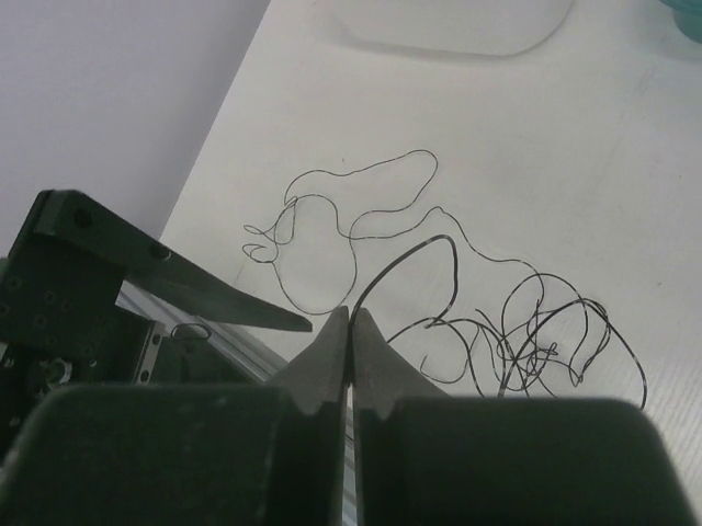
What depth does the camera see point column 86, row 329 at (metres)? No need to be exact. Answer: roughly 0.18 m
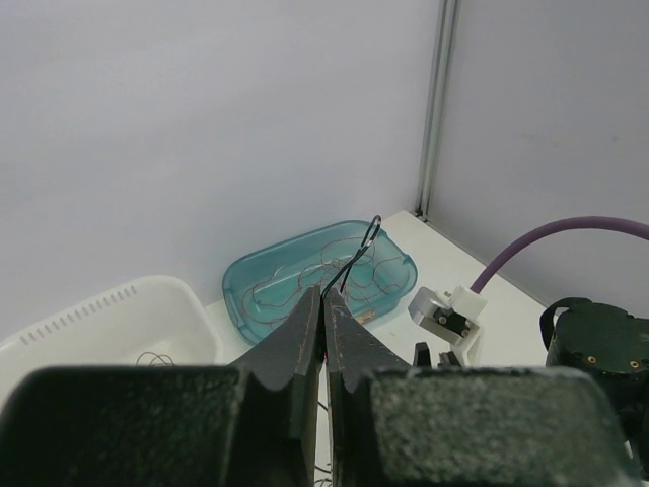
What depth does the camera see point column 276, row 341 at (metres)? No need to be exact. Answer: roughly 0.09 m
